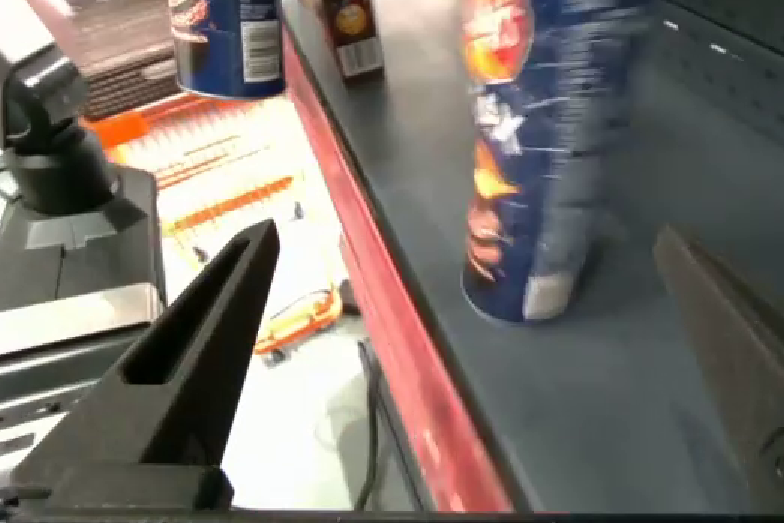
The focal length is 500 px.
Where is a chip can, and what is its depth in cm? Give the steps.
Pixel: (225, 21)
Edges: (174, 43), (281, 37)
Span in pixels = sqrt((281 - 174)^2 + (43 - 37)^2) = 107 px
Real span: about 6.2 cm
Distance from the camera = focal length * real span / span in pixels = 500 * 6.2 / 107 = 29.0 cm
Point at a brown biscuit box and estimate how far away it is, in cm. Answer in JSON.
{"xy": [342, 6], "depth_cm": 41.0}
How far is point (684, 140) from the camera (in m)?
0.391
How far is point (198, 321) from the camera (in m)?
0.090
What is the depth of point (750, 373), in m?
0.086
